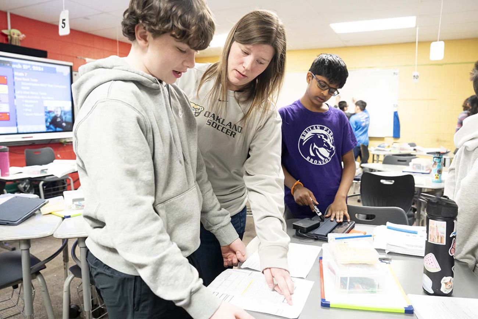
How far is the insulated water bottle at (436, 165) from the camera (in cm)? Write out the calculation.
Endpoints: (438, 152), (436, 182)
Real span: about 26.1 cm
Span in the image = sqrt((438 - 436)^2 + (182 - 152)^2) = 30 px
Focal length: about 340 px
Depth = focal length * real span / span in the image = 340 * 26.1 / 30 = 295.8 cm
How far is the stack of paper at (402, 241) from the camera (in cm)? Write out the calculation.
Endpoints: (372, 235), (425, 241)
Real span: about 19.0 cm
Span in the image = sqrt((425 - 372)^2 + (241 - 235)^2) = 53 px
Depth = focal length * real span / span in the image = 340 * 19.0 / 53 = 121.9 cm
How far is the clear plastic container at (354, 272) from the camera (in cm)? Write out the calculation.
Endpoints: (322, 256), (386, 276)
Real span: about 17.0 cm
Span in the image = sqrt((386 - 322)^2 + (276 - 256)^2) = 67 px
Depth = focal length * real span / span in the image = 340 * 17.0 / 67 = 86.3 cm
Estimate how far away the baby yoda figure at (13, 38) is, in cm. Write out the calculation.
Endpoints: (2, 34), (23, 34)
Real span: about 30.7 cm
Span in the image = 23 - 2 = 21 px
Depth = focal length * real span / span in the image = 340 * 30.7 / 21 = 497.0 cm
